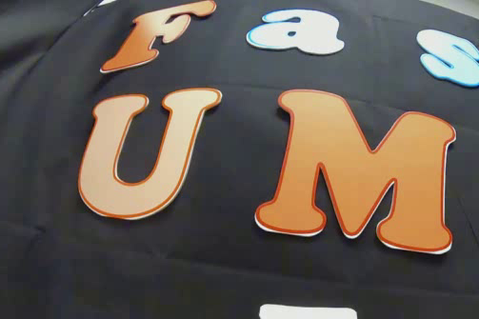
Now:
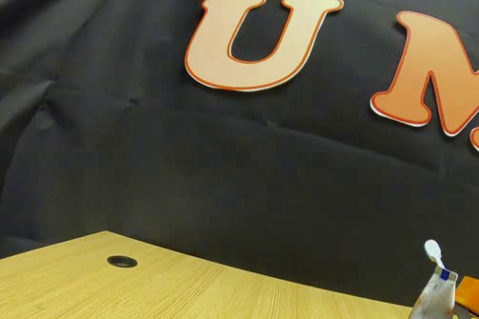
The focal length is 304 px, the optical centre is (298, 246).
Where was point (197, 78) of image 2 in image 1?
[89, 205]
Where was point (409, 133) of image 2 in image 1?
[304, 245]
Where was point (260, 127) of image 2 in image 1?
[149, 256]
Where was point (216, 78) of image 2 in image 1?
[105, 205]
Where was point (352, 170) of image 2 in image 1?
[248, 294]
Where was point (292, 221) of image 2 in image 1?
out of view
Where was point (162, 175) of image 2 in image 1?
[71, 307]
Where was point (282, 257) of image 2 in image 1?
out of view
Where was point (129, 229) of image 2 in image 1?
out of view
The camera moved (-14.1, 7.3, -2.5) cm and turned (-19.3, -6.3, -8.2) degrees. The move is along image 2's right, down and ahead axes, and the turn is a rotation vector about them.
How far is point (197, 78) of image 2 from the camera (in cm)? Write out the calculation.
Same point in image 1: (89, 205)
Lens distortion: too large to triangulate
Estimated depth ≈ 54.3 cm
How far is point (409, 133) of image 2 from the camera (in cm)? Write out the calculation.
Same point in image 1: (304, 245)
Lens distortion: too large to triangulate
Estimated depth ≈ 56.1 cm
